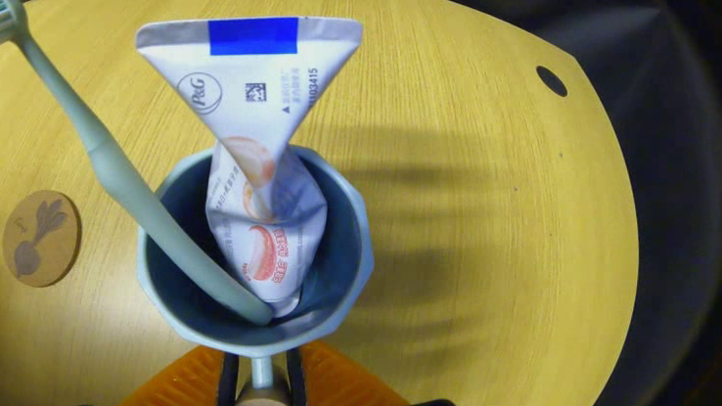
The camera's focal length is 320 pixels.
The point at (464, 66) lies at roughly 295 millimeters from the camera.
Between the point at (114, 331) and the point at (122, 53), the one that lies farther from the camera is the point at (122, 53).
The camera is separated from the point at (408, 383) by 192 millimeters.
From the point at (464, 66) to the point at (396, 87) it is 102 millimeters.
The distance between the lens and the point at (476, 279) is 228 millimeters.
